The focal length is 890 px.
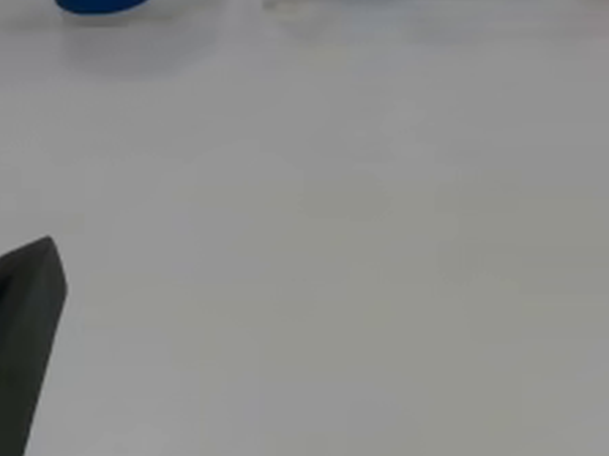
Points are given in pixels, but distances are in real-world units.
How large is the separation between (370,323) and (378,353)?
0.052 ft

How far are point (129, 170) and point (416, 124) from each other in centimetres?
13.5

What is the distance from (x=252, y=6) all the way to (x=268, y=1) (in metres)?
0.01

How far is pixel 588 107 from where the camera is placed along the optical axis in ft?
1.40

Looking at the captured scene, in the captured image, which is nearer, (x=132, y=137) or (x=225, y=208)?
(x=225, y=208)

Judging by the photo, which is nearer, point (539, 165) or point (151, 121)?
point (539, 165)

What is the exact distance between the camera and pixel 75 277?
0.35 m

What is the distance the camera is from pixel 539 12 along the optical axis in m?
0.51

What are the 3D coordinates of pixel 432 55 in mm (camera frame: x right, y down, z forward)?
(68, -90, 472)

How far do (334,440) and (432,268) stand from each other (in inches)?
3.58

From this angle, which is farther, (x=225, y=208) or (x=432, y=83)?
(x=432, y=83)

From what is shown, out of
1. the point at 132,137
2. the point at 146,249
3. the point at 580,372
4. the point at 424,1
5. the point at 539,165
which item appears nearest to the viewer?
the point at 580,372

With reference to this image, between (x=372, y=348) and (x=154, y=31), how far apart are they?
273mm

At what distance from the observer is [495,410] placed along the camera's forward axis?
283 millimetres

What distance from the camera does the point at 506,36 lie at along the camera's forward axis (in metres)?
0.48

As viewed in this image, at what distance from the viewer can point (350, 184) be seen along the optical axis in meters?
0.39

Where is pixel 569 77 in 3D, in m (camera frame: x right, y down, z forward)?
(0.133, -0.075, 0.447)

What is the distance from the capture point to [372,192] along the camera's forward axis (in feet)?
1.25

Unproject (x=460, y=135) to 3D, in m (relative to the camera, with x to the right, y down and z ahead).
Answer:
(0.072, -0.042, 0.411)

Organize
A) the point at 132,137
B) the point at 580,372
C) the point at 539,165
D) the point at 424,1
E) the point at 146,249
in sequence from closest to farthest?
1. the point at 580,372
2. the point at 146,249
3. the point at 539,165
4. the point at 132,137
5. the point at 424,1

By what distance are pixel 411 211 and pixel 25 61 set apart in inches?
9.54

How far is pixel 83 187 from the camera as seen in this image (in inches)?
15.51

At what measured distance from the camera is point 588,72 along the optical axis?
0.45 meters
